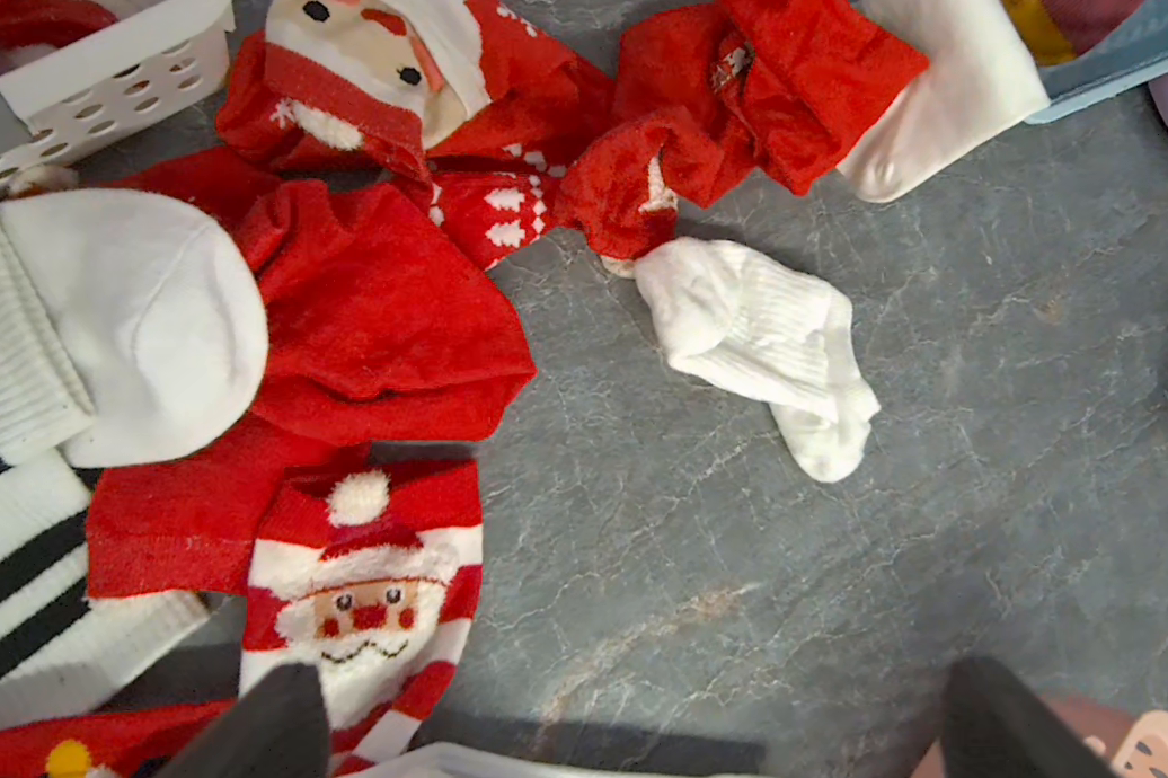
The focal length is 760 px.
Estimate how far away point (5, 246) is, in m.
0.225
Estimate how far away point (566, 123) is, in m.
0.298
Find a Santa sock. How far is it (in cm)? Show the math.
Pixel: (364, 571)
Edge pixels: (248, 608), (471, 621)
Size in the image = √((471 - 248)² + (621 - 608)²) = 223 px
True size ≈ 7.3 cm
Depth = focal length × true size / size in the image = 760 × 7.3 / 223 = 24.9 cm
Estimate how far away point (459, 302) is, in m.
0.268
